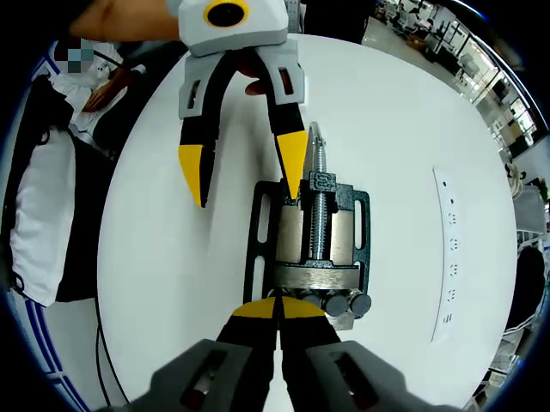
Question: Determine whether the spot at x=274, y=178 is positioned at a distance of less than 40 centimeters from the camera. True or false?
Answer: true

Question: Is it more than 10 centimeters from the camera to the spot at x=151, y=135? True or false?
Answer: true

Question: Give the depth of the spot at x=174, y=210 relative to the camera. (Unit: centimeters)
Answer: 20.8 centimeters

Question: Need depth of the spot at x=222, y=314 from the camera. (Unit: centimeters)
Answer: 17.7 centimeters

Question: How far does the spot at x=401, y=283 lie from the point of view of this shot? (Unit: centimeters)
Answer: 18.0 centimeters

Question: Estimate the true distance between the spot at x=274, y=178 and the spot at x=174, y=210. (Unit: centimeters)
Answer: 13.5 centimeters

